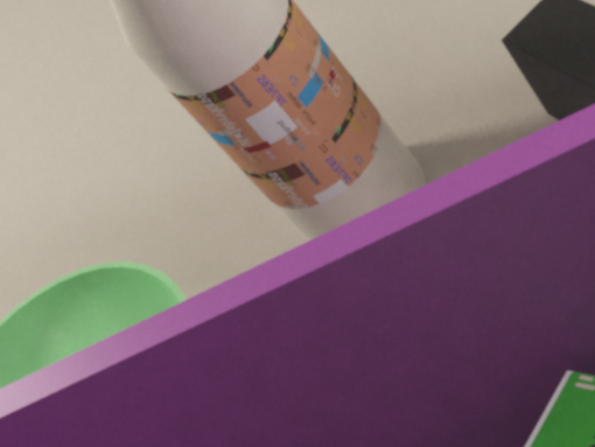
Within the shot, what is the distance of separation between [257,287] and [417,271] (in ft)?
0.127

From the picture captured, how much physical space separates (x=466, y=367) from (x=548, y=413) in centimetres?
2.6

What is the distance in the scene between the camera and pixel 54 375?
0.328 meters

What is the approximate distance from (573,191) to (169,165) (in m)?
0.394

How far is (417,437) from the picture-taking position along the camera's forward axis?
35.3 centimetres

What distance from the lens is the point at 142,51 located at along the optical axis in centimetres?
46.4

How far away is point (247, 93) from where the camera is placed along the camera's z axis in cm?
47.2

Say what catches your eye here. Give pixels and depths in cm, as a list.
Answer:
- bottle [225,39]: 45.5 cm

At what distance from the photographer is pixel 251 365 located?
1.062 feet

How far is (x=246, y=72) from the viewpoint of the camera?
0.466 m

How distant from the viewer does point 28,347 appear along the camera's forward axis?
0.591 metres

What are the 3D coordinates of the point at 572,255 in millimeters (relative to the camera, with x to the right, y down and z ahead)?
(66, 8, 304)

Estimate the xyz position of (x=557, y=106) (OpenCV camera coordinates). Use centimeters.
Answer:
(10.6, -4.8, 51.4)

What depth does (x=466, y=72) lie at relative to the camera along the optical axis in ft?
1.894
